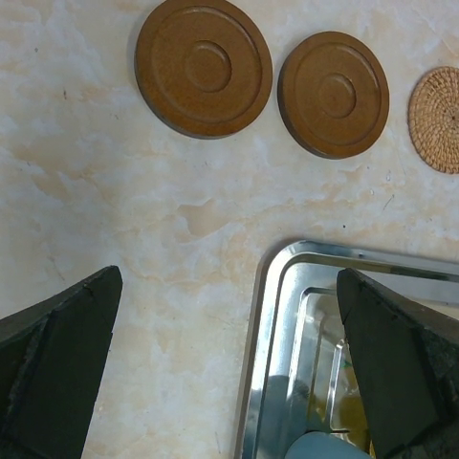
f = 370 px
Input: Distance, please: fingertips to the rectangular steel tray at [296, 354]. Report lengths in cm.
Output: approx. 21.0 cm
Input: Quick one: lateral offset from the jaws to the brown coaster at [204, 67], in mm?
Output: left 21 mm
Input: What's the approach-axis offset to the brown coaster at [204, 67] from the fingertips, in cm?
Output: approx. 20.2 cm
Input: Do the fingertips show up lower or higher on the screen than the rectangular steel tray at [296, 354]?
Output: higher
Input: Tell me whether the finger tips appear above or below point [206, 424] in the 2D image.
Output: above
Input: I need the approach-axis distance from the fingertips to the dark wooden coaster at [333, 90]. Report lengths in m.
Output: approx. 0.224 m
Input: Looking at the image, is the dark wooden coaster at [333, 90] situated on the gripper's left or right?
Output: right
